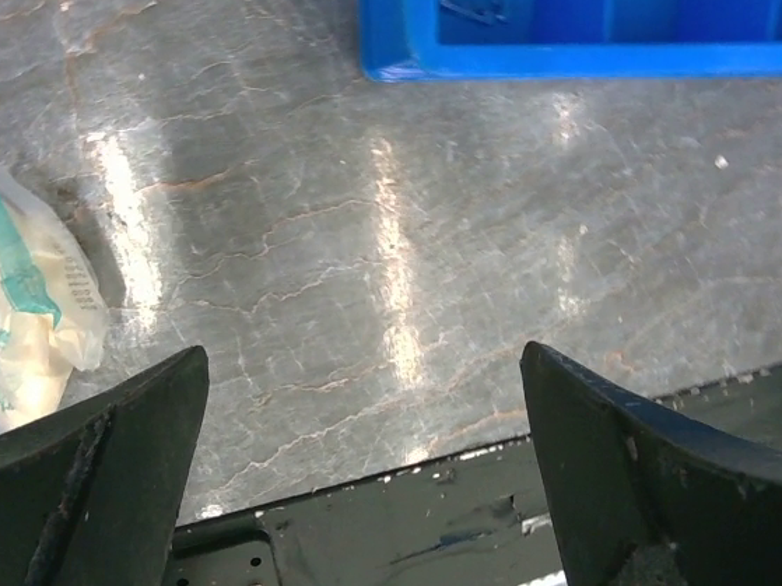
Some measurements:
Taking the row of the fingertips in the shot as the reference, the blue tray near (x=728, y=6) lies above it.
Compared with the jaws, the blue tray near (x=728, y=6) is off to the right.
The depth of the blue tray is 10.1 in.
